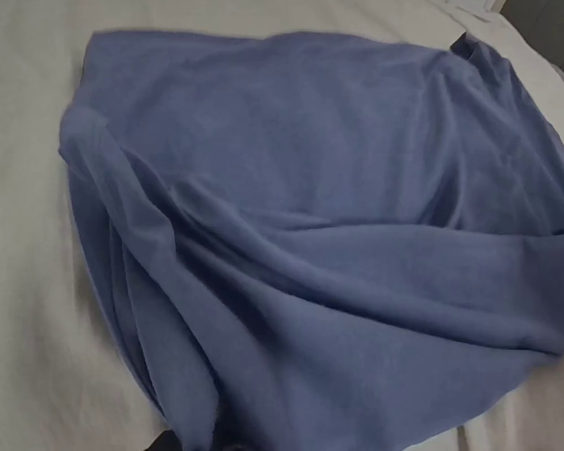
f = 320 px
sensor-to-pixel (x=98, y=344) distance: 0.115 m
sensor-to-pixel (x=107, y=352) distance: 0.114 m
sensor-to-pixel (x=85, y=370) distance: 0.108 m
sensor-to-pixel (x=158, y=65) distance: 0.193 m
